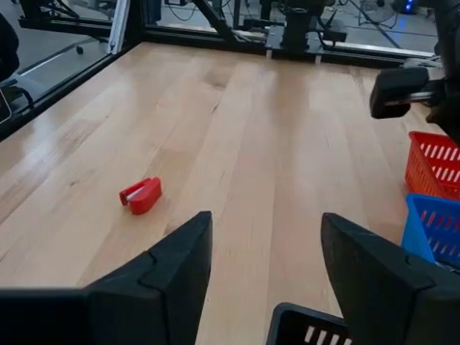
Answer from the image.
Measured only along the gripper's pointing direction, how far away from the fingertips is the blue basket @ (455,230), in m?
about 0.129 m
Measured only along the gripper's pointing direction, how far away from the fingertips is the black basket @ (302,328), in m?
about 0.034 m
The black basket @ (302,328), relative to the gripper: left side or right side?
right
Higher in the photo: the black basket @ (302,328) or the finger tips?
the finger tips
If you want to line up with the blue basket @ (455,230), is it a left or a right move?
right
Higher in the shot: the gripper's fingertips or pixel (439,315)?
the gripper's fingertips
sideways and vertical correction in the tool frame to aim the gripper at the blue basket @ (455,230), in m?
0.169 m to the right, then 0.079 m down
